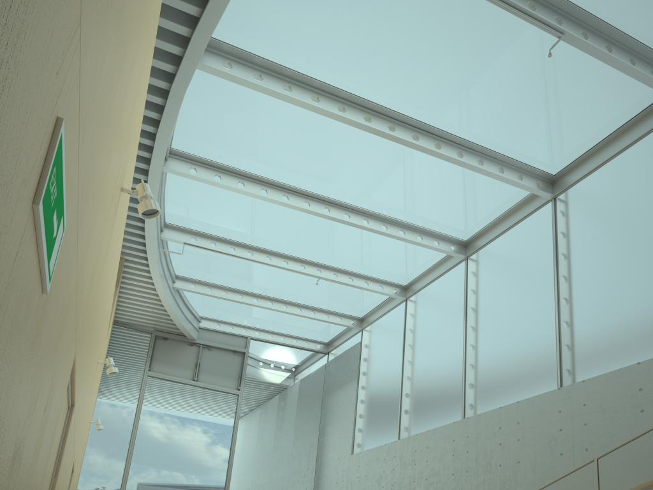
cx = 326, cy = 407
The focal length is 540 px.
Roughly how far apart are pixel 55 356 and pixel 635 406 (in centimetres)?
517

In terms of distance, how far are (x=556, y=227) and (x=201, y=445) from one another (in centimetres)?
760

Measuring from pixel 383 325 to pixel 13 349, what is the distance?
9848 mm

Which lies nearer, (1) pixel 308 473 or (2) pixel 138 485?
(2) pixel 138 485

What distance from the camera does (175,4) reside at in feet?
13.7

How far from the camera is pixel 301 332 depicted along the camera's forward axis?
12214 mm

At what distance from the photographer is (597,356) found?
18.6 ft

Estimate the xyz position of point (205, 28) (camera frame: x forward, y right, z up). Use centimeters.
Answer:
(432, -97, 302)

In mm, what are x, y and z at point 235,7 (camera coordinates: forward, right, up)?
(4703, -789, 3470)

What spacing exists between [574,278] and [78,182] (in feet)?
20.1

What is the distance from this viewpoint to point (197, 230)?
27.1ft

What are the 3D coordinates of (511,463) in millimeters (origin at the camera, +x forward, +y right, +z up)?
(6480, 2208, -673)

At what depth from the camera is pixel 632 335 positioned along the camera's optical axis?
17.5 ft

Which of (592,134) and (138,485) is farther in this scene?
(138,485)

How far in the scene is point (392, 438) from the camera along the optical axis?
30.4 feet

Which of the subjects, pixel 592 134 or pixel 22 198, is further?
pixel 592 134

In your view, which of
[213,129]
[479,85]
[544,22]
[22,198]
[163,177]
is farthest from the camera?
[163,177]

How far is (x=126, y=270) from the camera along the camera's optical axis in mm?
8636

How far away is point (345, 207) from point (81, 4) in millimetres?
7078

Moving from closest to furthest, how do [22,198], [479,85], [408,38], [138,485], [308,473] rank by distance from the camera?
[22,198] → [408,38] → [479,85] → [138,485] → [308,473]

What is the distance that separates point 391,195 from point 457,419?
10.5 ft

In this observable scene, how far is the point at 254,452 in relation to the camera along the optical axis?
11539 millimetres

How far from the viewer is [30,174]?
69cm
